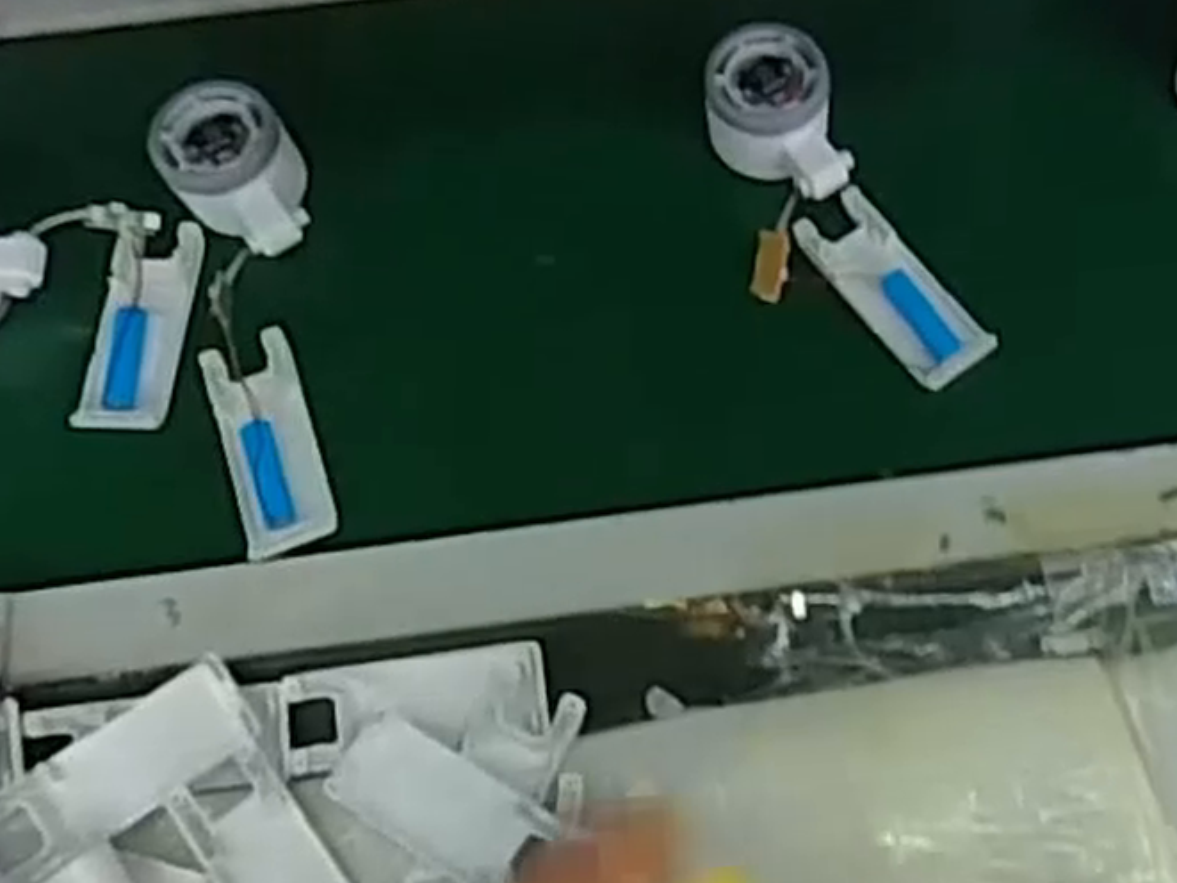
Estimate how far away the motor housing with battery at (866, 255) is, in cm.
61.7
